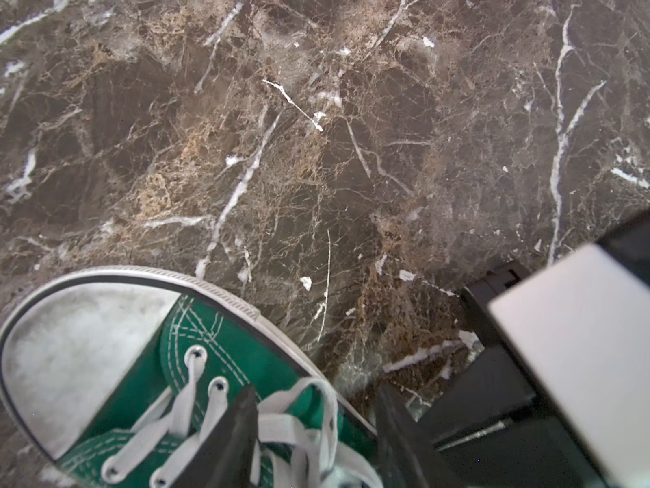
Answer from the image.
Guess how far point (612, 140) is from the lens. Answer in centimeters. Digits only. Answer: 25.5
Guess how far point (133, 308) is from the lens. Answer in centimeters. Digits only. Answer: 11.7
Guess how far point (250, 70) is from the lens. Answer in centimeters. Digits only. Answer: 19.7
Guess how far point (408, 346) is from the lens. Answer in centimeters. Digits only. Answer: 17.8
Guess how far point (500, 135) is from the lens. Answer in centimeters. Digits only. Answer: 23.1
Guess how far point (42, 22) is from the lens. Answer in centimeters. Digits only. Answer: 17.4
